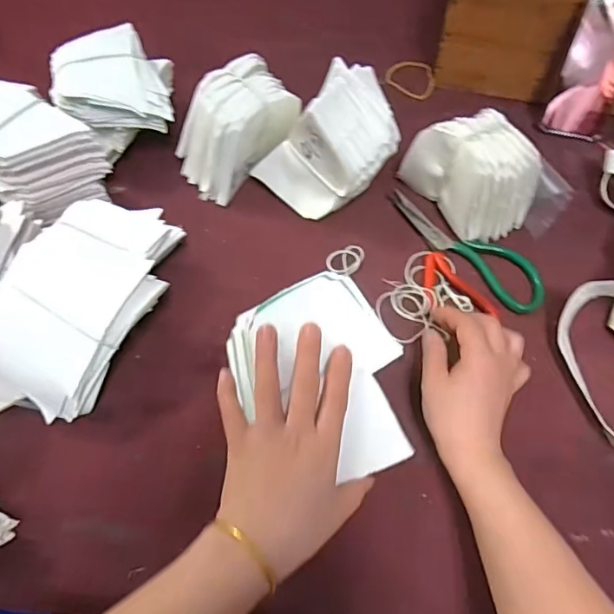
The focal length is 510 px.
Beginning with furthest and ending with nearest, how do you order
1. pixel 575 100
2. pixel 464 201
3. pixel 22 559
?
pixel 575 100 > pixel 464 201 > pixel 22 559

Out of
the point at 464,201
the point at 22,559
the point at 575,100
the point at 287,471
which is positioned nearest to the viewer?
the point at 287,471

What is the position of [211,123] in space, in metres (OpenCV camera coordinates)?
(-0.098, -0.187, 0.521)

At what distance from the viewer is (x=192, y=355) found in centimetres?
47.9

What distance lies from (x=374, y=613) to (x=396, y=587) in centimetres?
2.5

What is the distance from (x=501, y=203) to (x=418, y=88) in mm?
251

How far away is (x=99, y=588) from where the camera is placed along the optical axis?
38.3 centimetres

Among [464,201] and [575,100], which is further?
[575,100]

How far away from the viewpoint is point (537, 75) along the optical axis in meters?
0.622

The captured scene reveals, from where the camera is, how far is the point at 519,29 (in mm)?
594

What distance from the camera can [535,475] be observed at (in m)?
0.419

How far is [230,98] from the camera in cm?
52.1

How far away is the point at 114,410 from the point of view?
0.442 meters

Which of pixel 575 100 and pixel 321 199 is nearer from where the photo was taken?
pixel 321 199

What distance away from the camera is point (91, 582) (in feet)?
1.258

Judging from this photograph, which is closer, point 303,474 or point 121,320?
point 303,474

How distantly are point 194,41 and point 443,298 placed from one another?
1.677 ft

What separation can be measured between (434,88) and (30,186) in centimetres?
50.0

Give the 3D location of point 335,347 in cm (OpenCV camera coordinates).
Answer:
(2.1, 3.1, 38.7)

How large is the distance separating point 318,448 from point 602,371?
10.99 inches

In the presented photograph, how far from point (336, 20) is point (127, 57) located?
391 millimetres

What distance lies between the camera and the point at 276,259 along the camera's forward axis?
531mm

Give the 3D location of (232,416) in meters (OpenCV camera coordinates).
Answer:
(-0.054, 0.080, 0.370)
